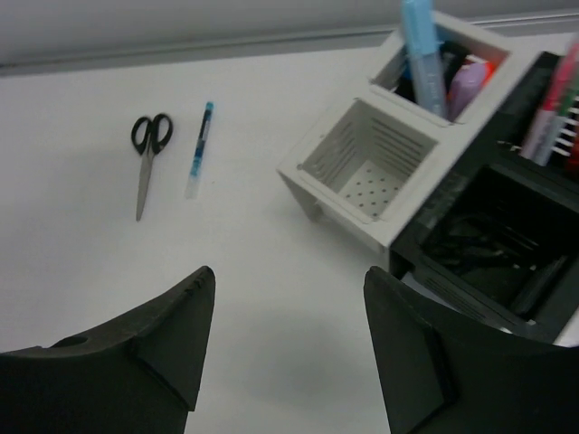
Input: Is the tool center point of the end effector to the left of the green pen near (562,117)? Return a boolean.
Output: True
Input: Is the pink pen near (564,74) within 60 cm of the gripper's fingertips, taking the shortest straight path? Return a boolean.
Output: True
